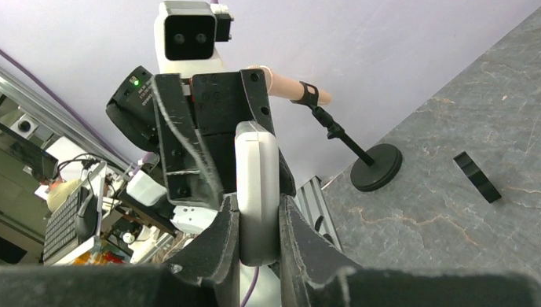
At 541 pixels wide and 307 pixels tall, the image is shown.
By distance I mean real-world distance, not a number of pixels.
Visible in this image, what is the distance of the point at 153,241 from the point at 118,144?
696mm

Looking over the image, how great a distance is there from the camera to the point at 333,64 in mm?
733

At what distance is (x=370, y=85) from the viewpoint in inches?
29.82

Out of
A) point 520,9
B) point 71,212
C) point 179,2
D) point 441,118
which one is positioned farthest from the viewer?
point 71,212

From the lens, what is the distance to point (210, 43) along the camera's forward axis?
28.3cm

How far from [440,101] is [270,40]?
1.202ft

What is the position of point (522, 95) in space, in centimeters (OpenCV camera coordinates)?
(40.6, -9.3, 55.1)

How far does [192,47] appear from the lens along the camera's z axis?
27.9 centimetres

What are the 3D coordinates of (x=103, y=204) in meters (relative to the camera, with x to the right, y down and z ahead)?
(-0.393, 0.119, 0.785)

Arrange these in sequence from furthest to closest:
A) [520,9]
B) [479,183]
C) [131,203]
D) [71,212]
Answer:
[71,212]
[520,9]
[131,203]
[479,183]

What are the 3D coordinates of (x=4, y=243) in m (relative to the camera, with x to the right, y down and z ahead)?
(-3.691, 1.247, 4.571)

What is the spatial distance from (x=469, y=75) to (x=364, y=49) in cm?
21.2

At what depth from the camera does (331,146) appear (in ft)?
2.704

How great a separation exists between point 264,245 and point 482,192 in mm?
432

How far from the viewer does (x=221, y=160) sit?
0.278 m

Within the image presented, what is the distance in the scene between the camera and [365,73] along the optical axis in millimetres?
745

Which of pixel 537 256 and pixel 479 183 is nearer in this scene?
pixel 537 256

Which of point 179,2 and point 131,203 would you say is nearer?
point 179,2

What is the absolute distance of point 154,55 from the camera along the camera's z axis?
2.311ft

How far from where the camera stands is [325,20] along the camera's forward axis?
2.273ft

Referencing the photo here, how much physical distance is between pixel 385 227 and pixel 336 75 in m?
0.343

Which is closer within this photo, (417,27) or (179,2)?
(179,2)

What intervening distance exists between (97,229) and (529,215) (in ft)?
2.438
